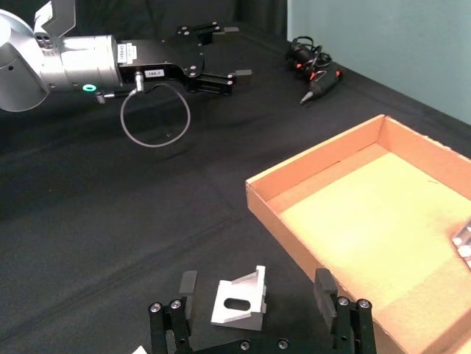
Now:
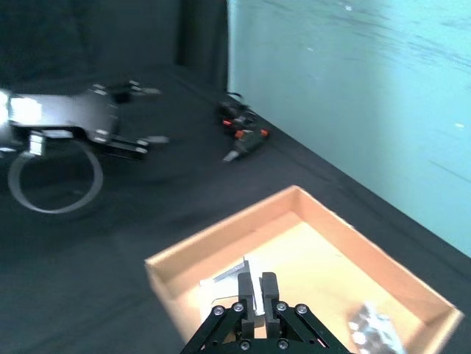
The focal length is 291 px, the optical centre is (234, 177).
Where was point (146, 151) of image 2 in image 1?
[233, 84]
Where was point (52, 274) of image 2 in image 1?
[161, 199]
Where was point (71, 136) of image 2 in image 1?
[164, 75]
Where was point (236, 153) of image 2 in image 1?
[312, 94]
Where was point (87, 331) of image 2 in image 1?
[198, 241]
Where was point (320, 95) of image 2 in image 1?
[392, 36]
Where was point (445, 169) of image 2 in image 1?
out of view
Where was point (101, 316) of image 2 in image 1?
[209, 231]
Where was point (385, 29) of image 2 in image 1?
out of view
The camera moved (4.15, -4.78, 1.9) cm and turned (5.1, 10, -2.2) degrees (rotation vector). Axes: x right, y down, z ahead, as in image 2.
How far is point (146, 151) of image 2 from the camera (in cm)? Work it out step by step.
Same point in image 1: (233, 84)
Lens distortion: small
Corrected for the turn = (233, 84) rotated by (-5.1, -10, 2.2) degrees = (185, 110)
Shift in y = 110 − 151 = -41 px
Pixels from centre = 110 − 177 = -67 px
Depth = (focal length × move down − pixels from centre × move ahead) / shift = (291 × (-4.78) − (-67) × 1.9) / (-41) = (-1390.98 − (-127.3)) / (-41) = -1263.68 / (-41) = 30.8 cm
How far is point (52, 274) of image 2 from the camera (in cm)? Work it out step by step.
Same point in image 1: (161, 199)
Lens distortion: small
Corrected for the turn = (161, 199) rotated by (-5.1, -10, 2.2) degrees = (101, 224)
Shift in y = 224 − 274 = -50 px
Pixels from centre = 224 − 177 = 47 px
Depth = (focal length × move down − pixels from centre × move ahead) / shift = (291 × (-4.78) − 47 × 1.9) / (-50) = (-1390.98 − 89.3) / (-50) = -1480.28 / (-50) = 29.6 cm
